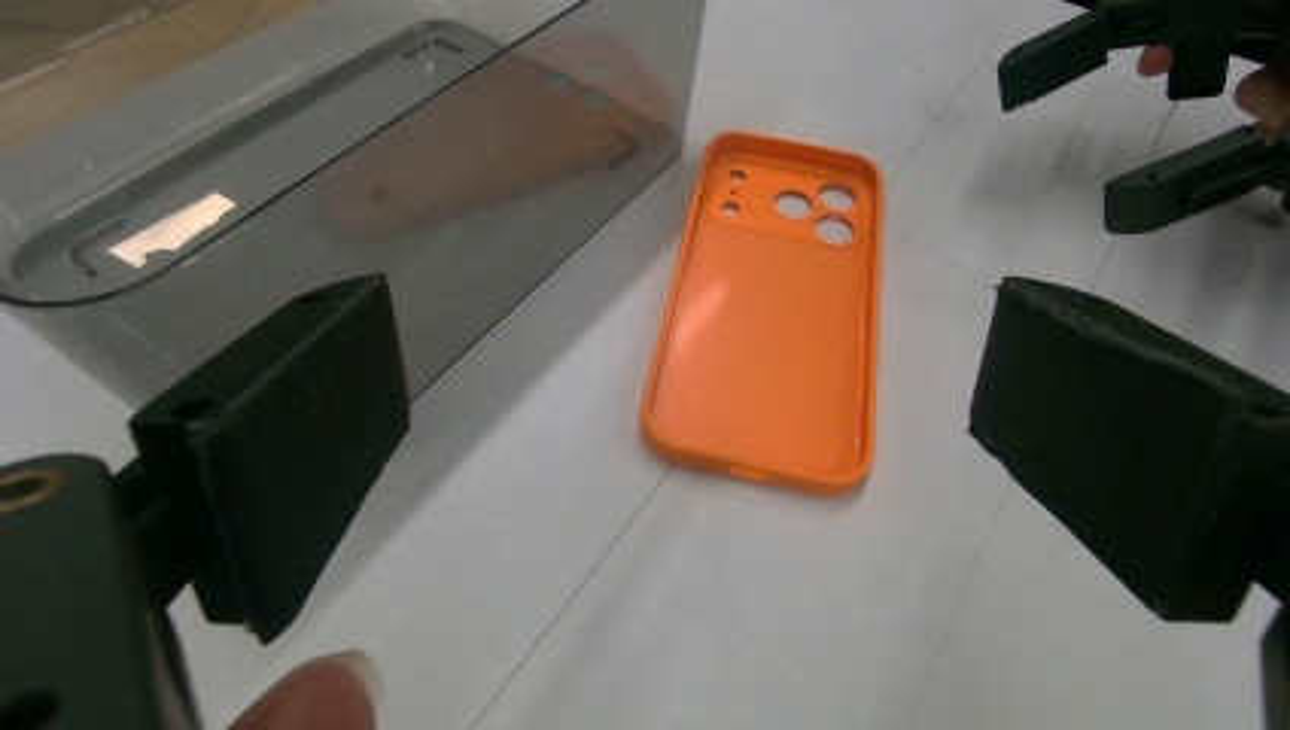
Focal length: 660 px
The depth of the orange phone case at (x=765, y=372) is 23.2 cm.
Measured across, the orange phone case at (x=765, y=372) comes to 7.6 cm.
